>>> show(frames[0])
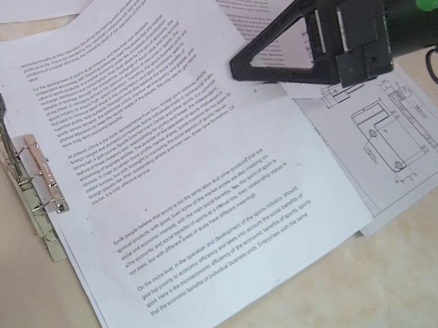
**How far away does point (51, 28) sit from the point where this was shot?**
About 0.364m.

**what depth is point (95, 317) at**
About 0.259m.

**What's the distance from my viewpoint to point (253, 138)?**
About 0.393m.

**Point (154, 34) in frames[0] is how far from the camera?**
About 0.406m.

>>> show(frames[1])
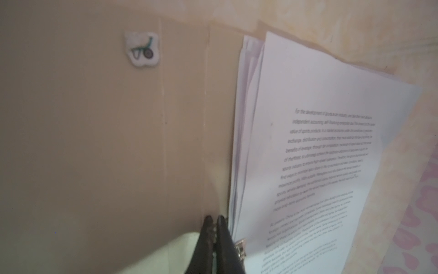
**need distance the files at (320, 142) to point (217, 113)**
About 0.096m.

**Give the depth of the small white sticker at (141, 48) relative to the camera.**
About 0.064m.

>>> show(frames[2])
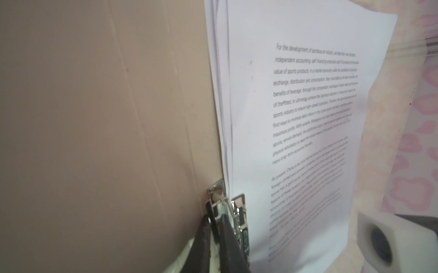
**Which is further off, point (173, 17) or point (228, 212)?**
Point (228, 212).

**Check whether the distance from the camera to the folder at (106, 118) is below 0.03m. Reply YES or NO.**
NO.

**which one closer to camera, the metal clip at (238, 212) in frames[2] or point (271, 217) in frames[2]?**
The metal clip at (238, 212) in frames[2].

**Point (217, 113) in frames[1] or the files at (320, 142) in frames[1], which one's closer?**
Point (217, 113) in frames[1].

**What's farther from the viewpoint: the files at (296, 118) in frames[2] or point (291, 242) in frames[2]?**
Point (291, 242) in frames[2].

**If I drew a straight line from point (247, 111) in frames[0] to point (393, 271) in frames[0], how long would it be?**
About 0.190m.

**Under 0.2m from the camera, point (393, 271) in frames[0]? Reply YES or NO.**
NO.

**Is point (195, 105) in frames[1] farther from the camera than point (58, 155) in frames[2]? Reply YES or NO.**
YES.

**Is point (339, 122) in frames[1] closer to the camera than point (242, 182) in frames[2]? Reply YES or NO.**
NO.

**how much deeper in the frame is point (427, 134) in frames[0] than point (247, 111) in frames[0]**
About 0.081m.

